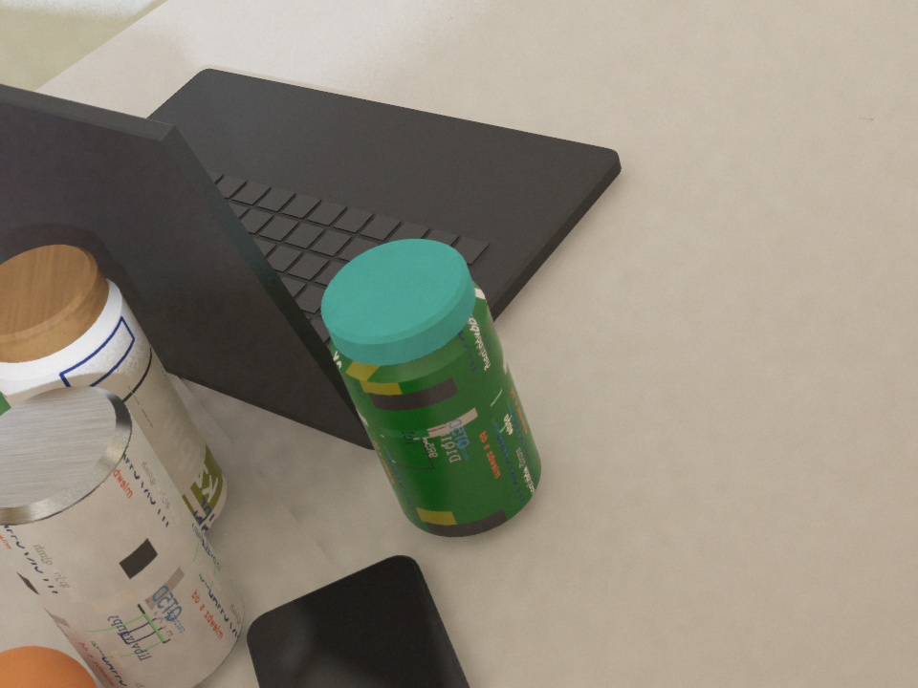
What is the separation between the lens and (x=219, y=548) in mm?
640

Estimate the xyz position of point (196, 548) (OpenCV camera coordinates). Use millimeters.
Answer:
(-101, 79, 567)

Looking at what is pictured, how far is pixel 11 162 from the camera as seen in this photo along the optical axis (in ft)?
2.001

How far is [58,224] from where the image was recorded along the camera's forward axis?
2.101 feet

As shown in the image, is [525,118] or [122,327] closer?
[122,327]

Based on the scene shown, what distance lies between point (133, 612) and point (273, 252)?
265mm

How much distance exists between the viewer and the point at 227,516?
653 mm

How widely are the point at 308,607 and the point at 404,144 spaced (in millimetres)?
305

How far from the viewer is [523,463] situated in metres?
0.597

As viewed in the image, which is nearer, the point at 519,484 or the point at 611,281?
the point at 519,484

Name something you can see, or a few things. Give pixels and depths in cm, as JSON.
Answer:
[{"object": "can", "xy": [111, 543], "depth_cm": 52.6}, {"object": "laptop", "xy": [295, 205], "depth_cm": 78.9}]

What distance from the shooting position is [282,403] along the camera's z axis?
0.672m

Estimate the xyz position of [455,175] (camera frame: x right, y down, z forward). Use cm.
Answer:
(-0.2, -8.9, 77.2)

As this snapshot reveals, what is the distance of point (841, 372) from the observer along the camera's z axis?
620 millimetres

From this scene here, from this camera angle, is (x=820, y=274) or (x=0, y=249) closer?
(x=820, y=274)

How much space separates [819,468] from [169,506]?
0.255 m

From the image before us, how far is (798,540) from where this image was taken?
1.850ft

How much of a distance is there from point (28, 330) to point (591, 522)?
0.768ft
